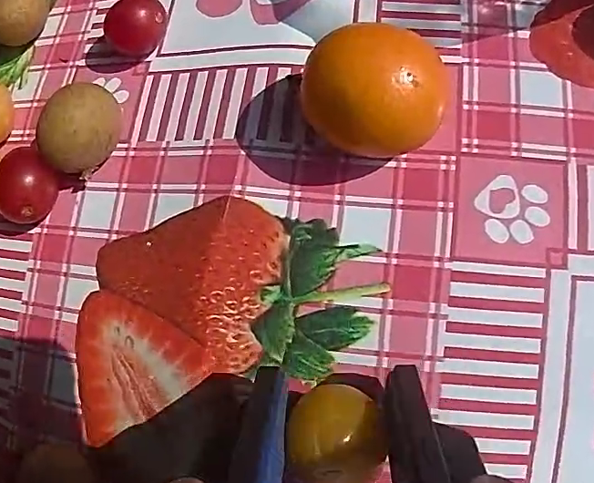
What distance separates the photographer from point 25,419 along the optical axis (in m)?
0.155

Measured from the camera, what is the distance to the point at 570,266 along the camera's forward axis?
0.133 meters

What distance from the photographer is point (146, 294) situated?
0.155 m

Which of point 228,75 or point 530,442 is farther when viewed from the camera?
point 228,75

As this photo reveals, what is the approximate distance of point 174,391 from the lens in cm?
14.5

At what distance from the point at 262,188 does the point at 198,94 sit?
0.040 meters

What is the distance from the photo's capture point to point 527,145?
142mm

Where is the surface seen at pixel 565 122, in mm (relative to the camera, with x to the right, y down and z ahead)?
(74, -33, 141)

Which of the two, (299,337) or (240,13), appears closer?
(299,337)

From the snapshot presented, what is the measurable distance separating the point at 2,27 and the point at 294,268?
14.0cm

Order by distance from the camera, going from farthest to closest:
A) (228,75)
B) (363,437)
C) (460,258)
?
(228,75) > (460,258) > (363,437)

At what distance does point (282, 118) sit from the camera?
0.516 feet

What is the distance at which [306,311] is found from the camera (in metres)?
0.145

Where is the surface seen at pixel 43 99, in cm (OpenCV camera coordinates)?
(-9.2, -5.0, 18.2)

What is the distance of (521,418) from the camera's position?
127 millimetres

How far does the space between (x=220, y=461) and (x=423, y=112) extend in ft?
0.330

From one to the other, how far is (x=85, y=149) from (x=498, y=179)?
0.380 feet

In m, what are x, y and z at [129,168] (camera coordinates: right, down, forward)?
(-0.052, -0.023, 0.167)

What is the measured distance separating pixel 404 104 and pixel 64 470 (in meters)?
0.126

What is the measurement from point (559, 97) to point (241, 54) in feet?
0.316

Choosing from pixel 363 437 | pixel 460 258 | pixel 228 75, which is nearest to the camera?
pixel 363 437

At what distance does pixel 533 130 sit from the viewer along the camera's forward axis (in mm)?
143

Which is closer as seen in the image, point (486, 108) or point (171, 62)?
point (486, 108)
